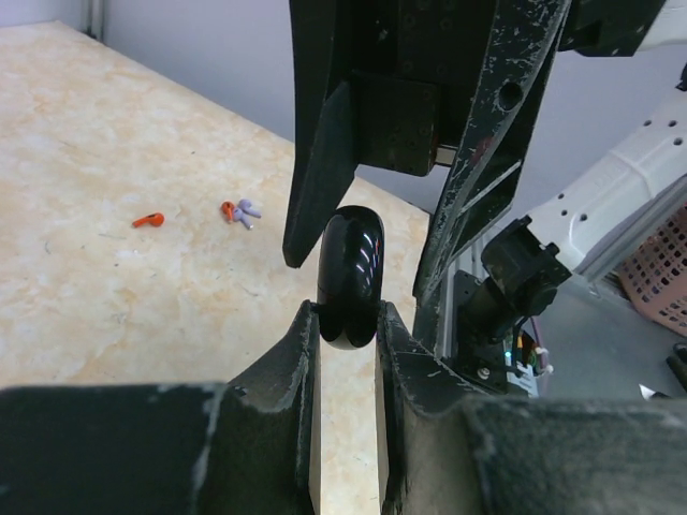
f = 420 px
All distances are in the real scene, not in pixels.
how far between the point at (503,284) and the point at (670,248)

49.6 cm

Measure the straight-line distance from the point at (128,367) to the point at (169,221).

18.6 cm

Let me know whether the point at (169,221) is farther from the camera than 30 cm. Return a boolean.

true

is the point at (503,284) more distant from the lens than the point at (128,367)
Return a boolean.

true

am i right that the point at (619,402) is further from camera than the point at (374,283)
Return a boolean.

false

